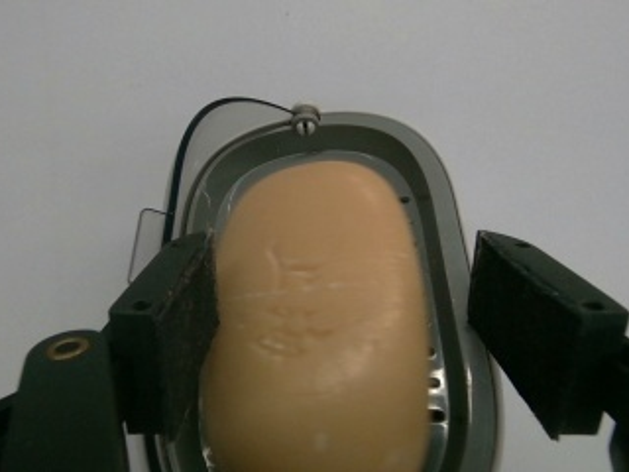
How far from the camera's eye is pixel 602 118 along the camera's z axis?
229 millimetres

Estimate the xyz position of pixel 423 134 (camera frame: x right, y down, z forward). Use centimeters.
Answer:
(5.3, -4.9, 21.0)

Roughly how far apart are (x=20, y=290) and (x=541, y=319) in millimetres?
168

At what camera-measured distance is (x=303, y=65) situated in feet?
0.734

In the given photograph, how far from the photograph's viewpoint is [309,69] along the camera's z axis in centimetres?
22.3

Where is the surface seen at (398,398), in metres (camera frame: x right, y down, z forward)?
(0.014, 0.028, 0.074)

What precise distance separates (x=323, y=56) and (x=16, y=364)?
197 mm

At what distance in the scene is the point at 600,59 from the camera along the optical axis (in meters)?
0.252

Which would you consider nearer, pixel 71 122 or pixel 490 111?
pixel 71 122

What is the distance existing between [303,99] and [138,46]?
0.299ft

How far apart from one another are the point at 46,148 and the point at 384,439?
0.186 meters

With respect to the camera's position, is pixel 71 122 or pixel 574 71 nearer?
pixel 71 122

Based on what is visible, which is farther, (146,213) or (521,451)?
(146,213)

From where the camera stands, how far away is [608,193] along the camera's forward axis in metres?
0.205

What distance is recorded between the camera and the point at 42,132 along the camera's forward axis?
7.33 inches

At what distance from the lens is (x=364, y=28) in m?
0.243

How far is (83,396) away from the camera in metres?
0.054
